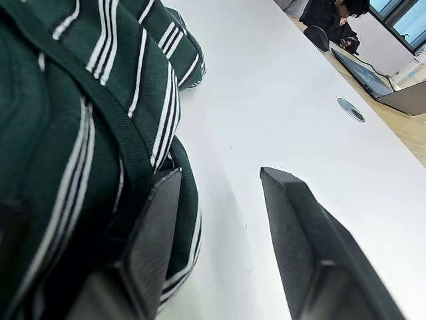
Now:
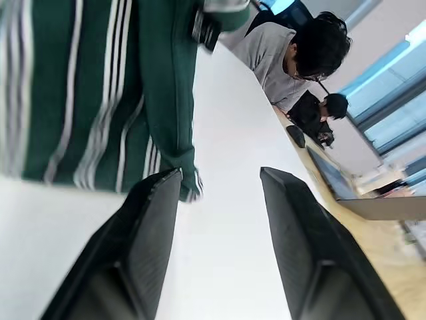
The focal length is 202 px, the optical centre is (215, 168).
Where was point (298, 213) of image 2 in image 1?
on the gripper
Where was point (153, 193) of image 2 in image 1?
on the gripper
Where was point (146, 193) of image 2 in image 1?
on the gripper
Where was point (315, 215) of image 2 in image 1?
on the gripper
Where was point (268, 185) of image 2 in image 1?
on the gripper
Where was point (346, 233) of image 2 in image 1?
on the gripper
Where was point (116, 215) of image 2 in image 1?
on the gripper
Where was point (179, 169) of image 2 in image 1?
on the gripper
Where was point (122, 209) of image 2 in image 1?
on the gripper
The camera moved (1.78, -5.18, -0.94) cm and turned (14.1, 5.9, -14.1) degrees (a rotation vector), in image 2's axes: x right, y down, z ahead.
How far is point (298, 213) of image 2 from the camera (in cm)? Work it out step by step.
Same point in image 1: it moves with the camera, so can't triangulate
Estimated depth ≈ 6.2 cm
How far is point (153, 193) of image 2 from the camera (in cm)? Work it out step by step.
Same point in image 1: it moves with the camera, so can't triangulate
Estimated depth ≈ 7.0 cm
